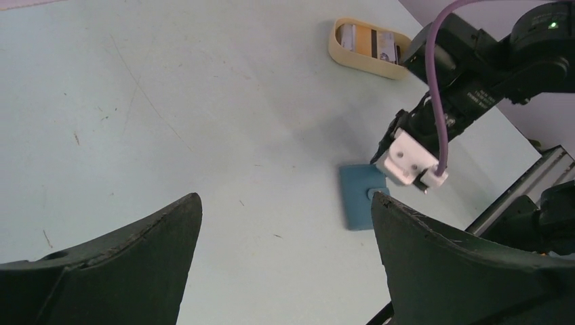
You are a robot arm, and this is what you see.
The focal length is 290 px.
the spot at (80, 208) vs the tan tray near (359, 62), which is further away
The tan tray near (359, 62).
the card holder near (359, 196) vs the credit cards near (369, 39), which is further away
The credit cards.
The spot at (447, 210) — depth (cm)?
51.7 cm.
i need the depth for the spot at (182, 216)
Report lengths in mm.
122 mm.
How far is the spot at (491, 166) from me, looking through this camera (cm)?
58.8 cm.
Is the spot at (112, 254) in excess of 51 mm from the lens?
Yes.
